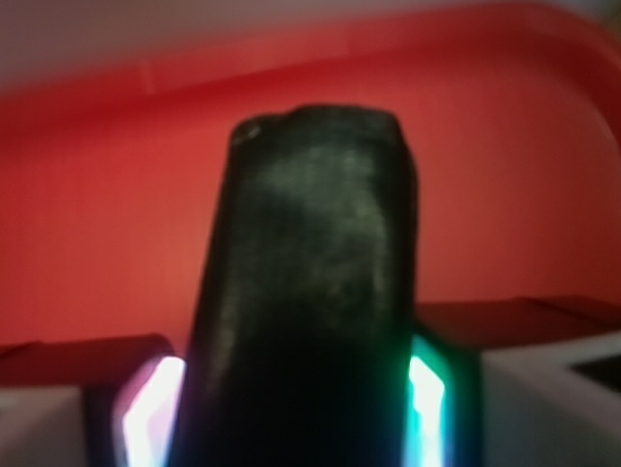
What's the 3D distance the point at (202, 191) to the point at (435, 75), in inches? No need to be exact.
approx. 4 inches
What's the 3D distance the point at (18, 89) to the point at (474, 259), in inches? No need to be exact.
approx. 7 inches
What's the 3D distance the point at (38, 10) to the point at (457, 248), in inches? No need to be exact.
approx. 6 inches
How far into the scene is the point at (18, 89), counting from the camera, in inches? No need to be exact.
approx. 5 inches
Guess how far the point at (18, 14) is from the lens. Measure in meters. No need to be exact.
approx. 0.10 meters
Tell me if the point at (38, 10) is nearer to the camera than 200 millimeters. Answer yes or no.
yes
